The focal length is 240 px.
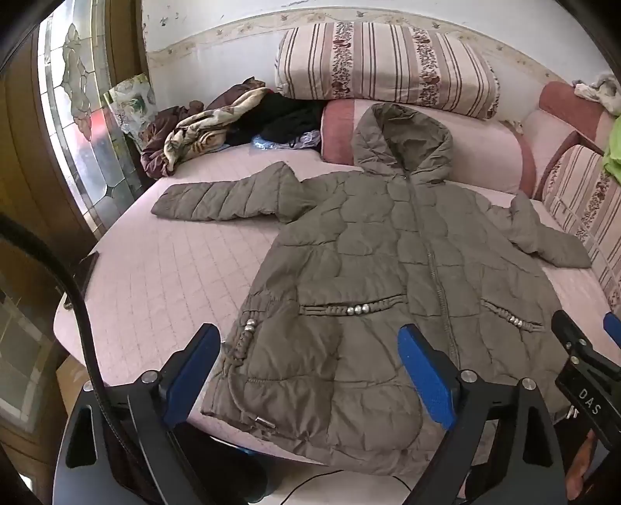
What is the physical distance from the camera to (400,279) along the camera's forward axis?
0.328m

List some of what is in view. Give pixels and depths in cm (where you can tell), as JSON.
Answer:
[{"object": "olive-brown quilted hooded coat", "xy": [372, 248], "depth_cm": 37.4}, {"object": "window", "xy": [73, 116]}]

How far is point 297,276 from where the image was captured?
33.2 cm

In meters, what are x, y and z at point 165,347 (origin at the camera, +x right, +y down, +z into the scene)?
(-0.205, 0.127, 0.277)

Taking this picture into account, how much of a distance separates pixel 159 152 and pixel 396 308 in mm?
846

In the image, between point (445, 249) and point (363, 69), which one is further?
point (363, 69)

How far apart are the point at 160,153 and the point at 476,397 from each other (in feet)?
2.987

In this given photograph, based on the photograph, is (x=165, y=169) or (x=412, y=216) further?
(x=165, y=169)

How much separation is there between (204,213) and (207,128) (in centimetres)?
44.9

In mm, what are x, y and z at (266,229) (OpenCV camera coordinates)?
(-84, -55, 462)

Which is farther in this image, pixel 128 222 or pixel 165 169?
pixel 165 169

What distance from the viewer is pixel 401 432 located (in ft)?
0.576

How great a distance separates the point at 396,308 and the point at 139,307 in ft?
1.315

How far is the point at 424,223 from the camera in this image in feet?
1.441

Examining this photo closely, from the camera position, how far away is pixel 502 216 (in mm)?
435

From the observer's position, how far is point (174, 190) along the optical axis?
0.542 m

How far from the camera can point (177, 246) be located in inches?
16.92

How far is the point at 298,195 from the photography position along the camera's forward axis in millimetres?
462
